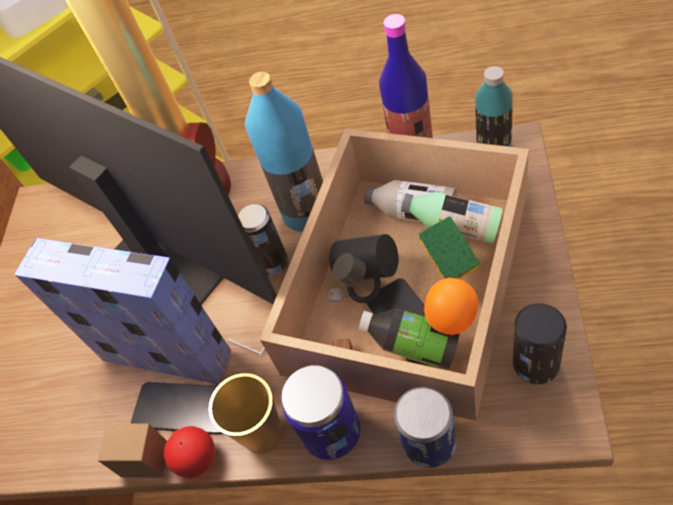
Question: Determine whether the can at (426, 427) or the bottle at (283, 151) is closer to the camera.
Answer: the can

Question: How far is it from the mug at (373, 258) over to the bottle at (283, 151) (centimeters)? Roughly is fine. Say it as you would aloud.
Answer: twenty-one centimetres

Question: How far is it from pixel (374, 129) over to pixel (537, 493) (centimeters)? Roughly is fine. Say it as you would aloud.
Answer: one hundred twenty-three centimetres

